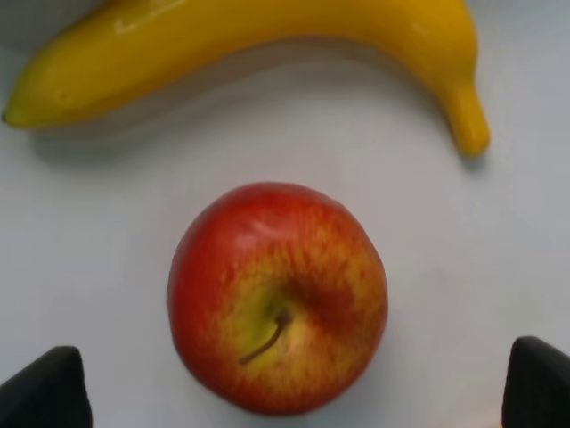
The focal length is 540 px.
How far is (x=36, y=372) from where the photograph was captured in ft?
0.312

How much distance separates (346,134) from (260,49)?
5.2cm

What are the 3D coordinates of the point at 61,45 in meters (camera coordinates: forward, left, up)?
(0.203, 0.083, 0.063)

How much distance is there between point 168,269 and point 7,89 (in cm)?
9.9

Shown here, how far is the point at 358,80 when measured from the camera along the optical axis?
237mm

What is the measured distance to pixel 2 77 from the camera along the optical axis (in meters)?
0.223

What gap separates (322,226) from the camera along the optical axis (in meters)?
0.175

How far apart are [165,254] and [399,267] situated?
0.355 feet

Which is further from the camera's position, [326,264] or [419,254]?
[419,254]

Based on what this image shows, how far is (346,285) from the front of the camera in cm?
17.3

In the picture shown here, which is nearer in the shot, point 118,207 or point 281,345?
point 281,345

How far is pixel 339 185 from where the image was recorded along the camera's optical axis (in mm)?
245

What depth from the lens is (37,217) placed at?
0.232m

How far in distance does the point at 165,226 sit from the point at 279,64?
86mm

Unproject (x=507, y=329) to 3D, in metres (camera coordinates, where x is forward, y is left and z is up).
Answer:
(0.268, -0.108, -0.056)

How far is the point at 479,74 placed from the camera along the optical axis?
24.5cm

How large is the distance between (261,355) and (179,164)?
100 millimetres

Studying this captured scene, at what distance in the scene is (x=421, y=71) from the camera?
226 mm

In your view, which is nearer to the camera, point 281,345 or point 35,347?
point 281,345

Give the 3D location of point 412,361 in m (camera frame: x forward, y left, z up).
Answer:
(0.265, -0.061, -0.071)

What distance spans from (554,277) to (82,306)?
22.2 cm
